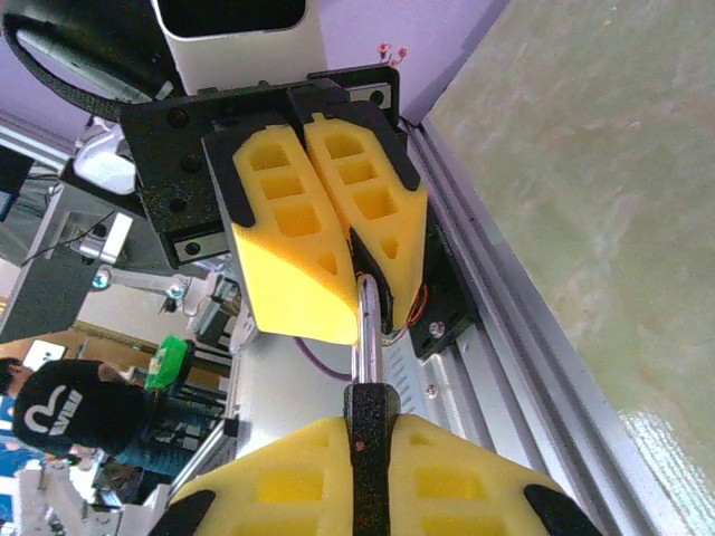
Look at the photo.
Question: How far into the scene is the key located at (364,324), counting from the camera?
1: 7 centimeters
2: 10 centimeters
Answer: 2

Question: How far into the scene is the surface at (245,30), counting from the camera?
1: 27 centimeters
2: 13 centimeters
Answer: 2

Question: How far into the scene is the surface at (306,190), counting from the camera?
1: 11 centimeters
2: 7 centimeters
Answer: 1

